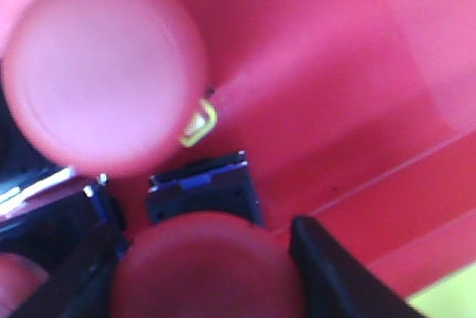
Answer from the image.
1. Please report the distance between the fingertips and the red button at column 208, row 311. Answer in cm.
2.2cm.
